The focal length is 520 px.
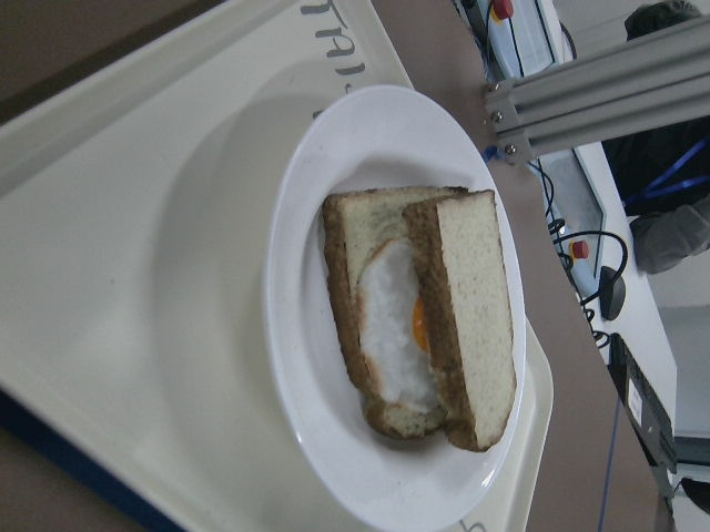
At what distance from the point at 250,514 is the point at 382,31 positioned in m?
0.260

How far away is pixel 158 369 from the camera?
7.25 inches

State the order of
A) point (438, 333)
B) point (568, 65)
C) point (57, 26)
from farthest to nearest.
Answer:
point (568, 65) > point (438, 333) > point (57, 26)

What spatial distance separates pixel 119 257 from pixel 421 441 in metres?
0.174

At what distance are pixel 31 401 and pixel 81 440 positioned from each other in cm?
1.9

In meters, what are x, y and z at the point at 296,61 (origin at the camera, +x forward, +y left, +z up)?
(0.256, 0.029, 0.103)

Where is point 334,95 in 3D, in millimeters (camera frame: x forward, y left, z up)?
(276, 11, 93)

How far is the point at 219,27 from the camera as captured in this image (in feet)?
0.716

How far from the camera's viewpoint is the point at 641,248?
4.142 feet

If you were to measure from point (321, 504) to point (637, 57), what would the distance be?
1.171 ft

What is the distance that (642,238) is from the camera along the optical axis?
4.157 feet

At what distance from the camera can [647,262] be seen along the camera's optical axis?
126.1 centimetres

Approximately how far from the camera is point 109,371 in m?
0.171

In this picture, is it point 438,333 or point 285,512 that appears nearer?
point 285,512

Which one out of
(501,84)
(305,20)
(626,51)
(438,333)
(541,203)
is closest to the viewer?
(438,333)

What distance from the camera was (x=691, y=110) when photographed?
0.359m

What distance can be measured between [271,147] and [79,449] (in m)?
0.144

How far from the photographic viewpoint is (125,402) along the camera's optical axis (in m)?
0.174

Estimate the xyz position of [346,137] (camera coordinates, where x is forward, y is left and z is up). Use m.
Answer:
(0.237, 0.004, 0.060)

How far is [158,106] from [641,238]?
1.325 metres

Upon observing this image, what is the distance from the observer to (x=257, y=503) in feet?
0.691

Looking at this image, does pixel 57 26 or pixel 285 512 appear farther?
pixel 285 512

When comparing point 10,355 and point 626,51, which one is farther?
point 626,51
